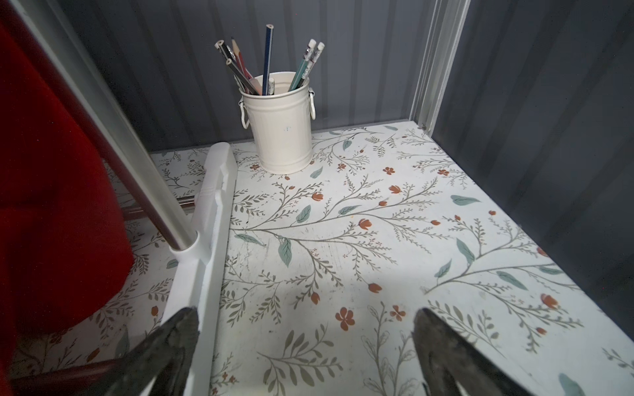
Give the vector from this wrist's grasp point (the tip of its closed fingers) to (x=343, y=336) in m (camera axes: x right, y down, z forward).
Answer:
(0.030, 0.061, 0.091)

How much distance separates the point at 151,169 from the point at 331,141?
0.319m

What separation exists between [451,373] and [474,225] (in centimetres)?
23.0

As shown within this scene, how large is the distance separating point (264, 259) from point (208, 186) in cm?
10.5

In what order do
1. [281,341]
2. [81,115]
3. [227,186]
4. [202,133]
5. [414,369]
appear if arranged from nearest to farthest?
[81,115] < [414,369] < [281,341] < [227,186] < [202,133]

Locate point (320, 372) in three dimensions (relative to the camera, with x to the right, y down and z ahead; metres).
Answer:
(0.010, 0.128, 0.170)

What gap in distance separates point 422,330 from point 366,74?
1.370 ft

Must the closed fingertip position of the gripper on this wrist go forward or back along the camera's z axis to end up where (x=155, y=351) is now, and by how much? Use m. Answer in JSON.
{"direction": "back", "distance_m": 0.026}

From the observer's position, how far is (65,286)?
18.7cm

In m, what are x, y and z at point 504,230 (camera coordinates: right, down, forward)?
(0.223, 0.038, 0.250)

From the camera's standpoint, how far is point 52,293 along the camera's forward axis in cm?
18.2

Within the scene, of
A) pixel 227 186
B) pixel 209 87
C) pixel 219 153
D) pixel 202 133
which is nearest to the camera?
pixel 227 186

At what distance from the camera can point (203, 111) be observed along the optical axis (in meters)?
0.427

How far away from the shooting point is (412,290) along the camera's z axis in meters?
0.209

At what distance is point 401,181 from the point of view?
0.319 m

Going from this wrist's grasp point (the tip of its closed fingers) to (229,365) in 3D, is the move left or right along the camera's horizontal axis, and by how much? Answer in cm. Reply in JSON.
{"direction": "left", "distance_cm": 6.3}

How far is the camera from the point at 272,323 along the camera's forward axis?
0.649 feet

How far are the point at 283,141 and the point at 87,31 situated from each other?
1.145 ft

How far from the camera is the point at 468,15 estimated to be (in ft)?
1.097

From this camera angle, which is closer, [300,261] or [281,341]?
[281,341]

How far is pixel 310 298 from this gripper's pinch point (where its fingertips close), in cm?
12.3

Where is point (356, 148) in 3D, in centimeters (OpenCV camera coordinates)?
(8.6, -7.5, 38.9)

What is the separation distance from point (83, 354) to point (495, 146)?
500mm

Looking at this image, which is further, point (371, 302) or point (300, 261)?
point (300, 261)

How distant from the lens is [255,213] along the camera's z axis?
29.5 cm

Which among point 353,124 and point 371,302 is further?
point 353,124

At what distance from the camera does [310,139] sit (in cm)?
34.3
